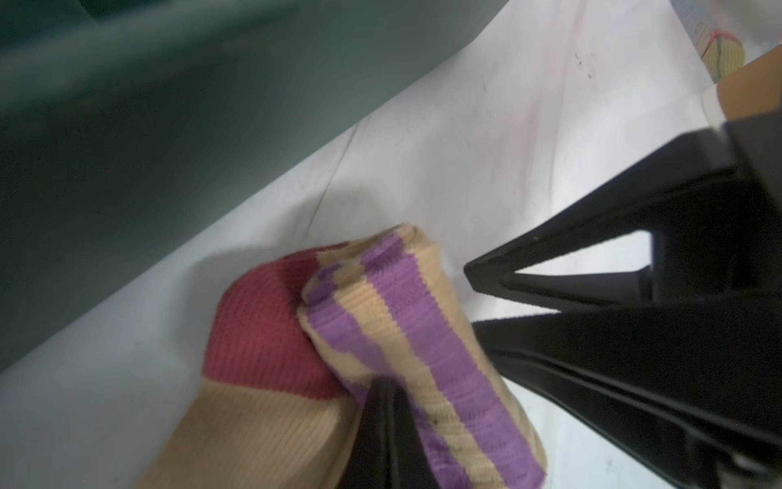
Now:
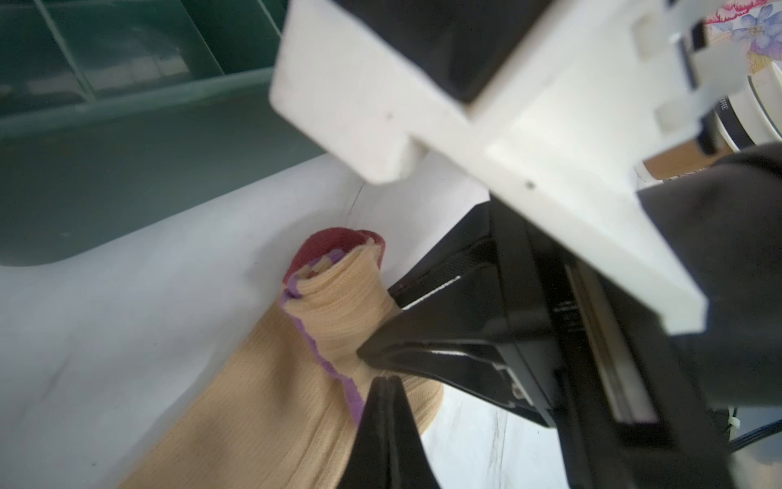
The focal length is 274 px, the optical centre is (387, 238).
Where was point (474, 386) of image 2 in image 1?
moved
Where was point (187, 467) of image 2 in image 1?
out of view
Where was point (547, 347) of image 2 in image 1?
moved
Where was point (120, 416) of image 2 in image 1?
out of view
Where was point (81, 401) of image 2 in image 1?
out of view
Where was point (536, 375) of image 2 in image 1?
moved
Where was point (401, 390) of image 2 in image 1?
on the gripper
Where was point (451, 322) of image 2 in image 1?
moved
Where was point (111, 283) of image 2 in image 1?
out of view
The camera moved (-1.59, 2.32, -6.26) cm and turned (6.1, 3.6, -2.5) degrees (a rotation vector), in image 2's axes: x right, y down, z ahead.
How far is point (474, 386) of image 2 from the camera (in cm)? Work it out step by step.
Same point in image 1: it moved, so can't triangulate
Estimated depth: about 11.1 cm
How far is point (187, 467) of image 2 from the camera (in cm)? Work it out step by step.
Same point in image 1: out of view, so can't triangulate
Estimated depth: about 10.7 cm
